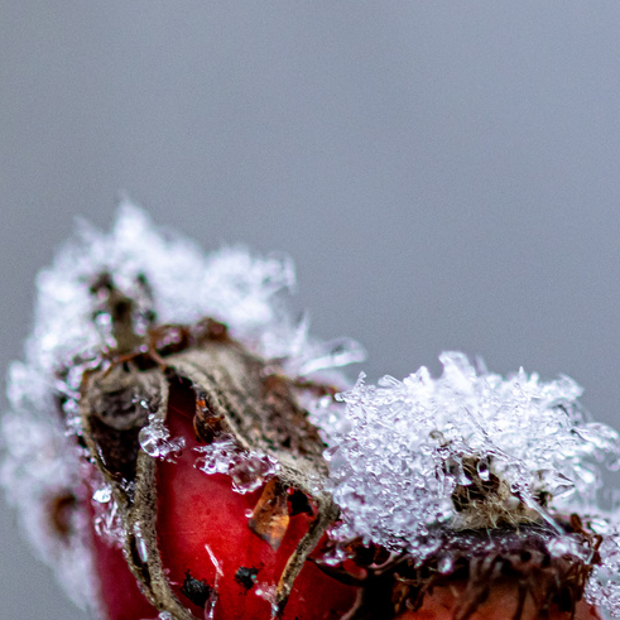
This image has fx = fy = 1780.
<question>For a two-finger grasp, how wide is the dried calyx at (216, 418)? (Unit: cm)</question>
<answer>0.8cm.</answer>
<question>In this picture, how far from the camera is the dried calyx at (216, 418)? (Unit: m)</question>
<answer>0.068m.</answer>
